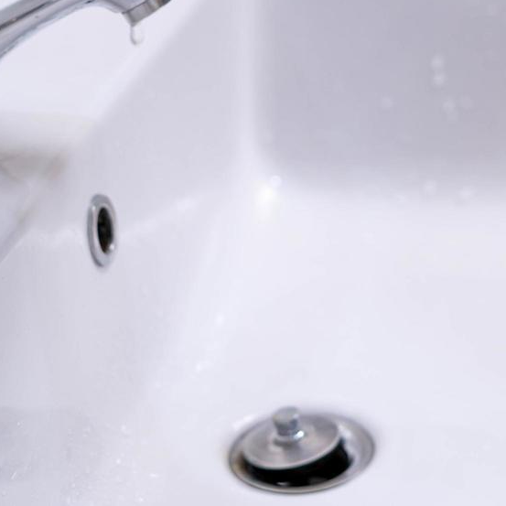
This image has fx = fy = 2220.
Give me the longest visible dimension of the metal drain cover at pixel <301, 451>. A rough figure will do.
around 6 cm
